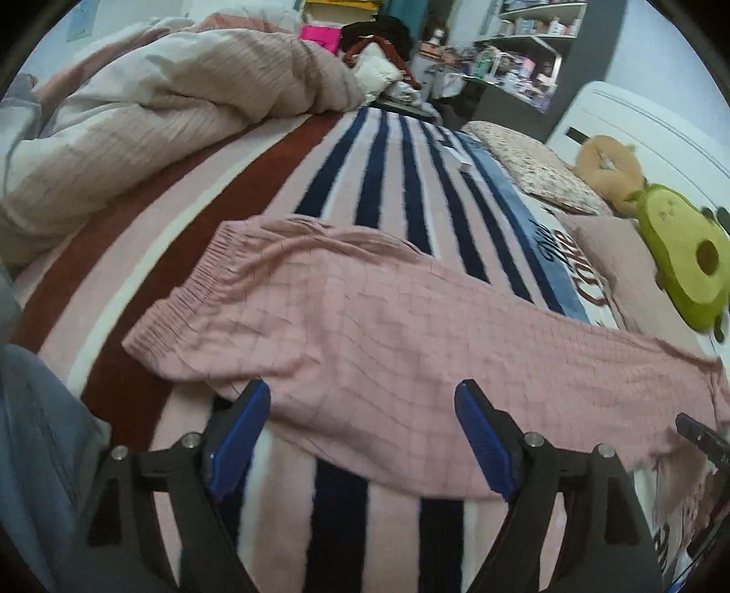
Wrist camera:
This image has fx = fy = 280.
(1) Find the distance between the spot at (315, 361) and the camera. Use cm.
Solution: 16.9 centimeters.
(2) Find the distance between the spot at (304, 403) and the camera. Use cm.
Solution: 15.0 centimeters.
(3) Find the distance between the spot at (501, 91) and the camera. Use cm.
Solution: 84.6 centimeters.
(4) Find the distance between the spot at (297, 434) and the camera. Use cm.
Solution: 15.2 centimeters.
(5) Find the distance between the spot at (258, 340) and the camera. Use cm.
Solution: 16.6 centimeters.
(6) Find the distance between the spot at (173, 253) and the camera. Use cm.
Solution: 22.0 centimeters.
